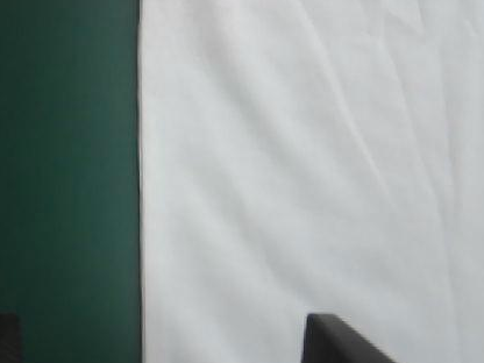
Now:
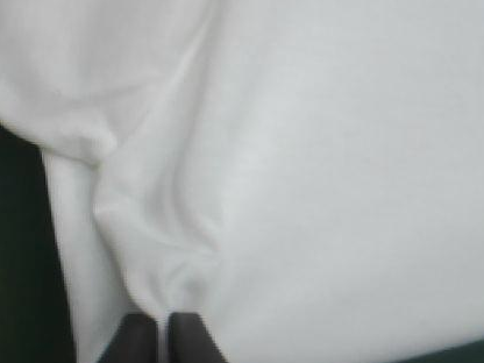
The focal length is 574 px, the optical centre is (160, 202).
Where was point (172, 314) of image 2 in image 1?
on the gripper
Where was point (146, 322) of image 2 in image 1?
on the gripper
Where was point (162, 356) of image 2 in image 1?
on the gripper
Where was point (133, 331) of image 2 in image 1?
on the gripper
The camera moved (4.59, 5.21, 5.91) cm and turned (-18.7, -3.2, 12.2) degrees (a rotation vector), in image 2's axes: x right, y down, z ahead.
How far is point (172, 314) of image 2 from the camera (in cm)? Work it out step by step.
Same point in image 1: it moves with the camera, so can't triangulate
Depth ≈ 11.4 cm
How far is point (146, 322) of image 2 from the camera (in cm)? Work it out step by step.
Same point in image 1: it moves with the camera, so can't triangulate
Depth ≈ 10.9 cm
